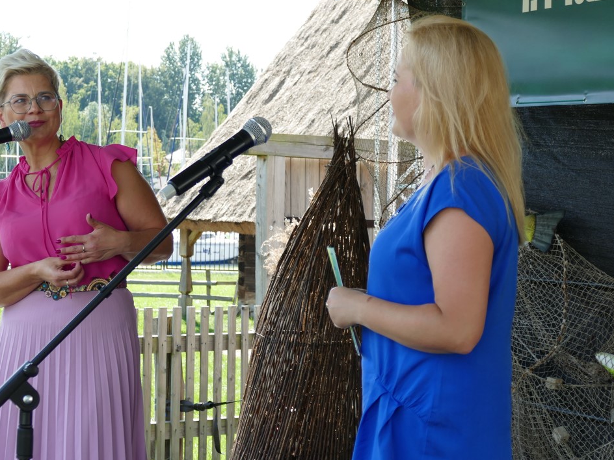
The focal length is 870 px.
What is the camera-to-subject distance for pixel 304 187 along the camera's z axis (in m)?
7.31

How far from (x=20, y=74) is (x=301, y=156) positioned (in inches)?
172

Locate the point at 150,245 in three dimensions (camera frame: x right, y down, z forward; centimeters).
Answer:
(-42, 4, 232)

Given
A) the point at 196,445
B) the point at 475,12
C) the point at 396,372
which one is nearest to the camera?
the point at 396,372

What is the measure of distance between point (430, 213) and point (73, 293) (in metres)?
1.41

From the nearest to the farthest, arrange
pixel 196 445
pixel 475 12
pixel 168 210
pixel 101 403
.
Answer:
1. pixel 101 403
2. pixel 475 12
3. pixel 196 445
4. pixel 168 210

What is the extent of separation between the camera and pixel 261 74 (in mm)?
11432

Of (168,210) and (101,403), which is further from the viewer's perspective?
(168,210)

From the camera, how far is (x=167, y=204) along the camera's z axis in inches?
455

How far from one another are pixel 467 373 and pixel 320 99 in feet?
26.0

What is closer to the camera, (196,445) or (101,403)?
(101,403)

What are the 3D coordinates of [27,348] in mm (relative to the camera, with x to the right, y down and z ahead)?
(-897, 381, 2762)

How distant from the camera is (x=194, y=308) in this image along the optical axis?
600cm

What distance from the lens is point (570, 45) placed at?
373 cm

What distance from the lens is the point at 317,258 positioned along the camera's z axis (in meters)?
4.76

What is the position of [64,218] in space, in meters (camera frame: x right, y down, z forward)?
(-0.79, -0.04, 2.82)

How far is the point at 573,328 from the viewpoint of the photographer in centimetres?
419

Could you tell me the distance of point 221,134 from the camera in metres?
10.6

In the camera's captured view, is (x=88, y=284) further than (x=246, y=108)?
No

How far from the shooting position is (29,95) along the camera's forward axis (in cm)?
283

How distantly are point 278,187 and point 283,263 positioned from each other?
2.39 metres

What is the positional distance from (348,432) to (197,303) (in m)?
13.0

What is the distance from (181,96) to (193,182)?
77584mm
